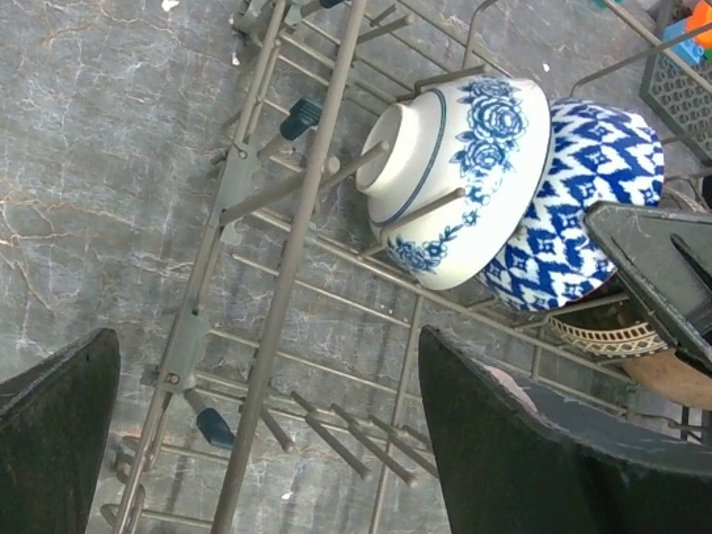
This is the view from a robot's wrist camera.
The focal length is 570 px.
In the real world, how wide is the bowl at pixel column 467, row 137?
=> 4.0 inches.
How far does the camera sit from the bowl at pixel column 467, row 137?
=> 10.1 inches.
